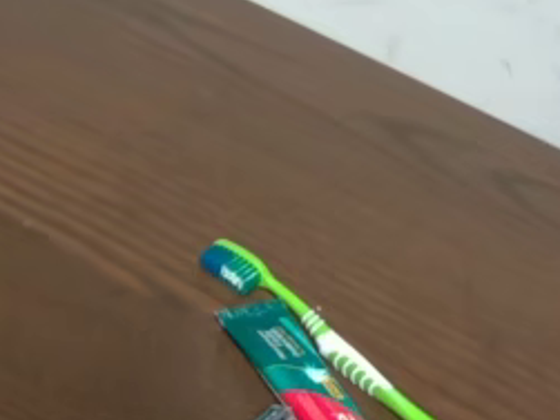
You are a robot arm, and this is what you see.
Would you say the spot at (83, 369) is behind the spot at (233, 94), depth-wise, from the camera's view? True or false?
false

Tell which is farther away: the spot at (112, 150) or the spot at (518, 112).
the spot at (518, 112)

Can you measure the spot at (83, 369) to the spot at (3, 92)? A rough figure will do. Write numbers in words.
nineteen centimetres

